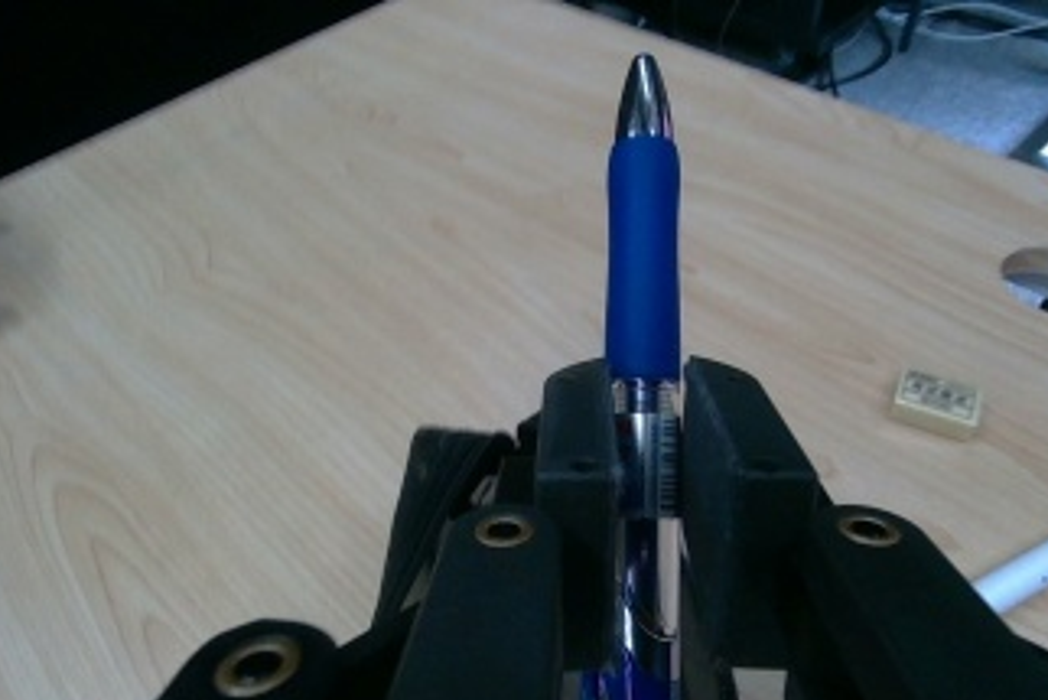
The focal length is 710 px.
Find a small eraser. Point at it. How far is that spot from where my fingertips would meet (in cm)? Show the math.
Where the fingertips would meet: at (631, 431), depth ≈ 11.2 cm
Small eraser: at (938, 402), depth ≈ 28.9 cm
Ahead = object depth - fingertip depth = 28.9 - 11.2 = 17.7 cm
Right of the fingertips ≈ 14.0 cm
Down from the fingertips ≈ -0.2 cm
Straight-line distance = sqrt(ahead^2 + right^2 + down^2) = sqrt(17.7^2 + 14.0^2 + (-0.2)^2) = 22.6 cm
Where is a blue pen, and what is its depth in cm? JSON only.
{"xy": [639, 317], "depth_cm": 9.9}
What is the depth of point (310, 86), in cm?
52.2
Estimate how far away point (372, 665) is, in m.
0.07
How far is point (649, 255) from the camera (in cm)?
10.2
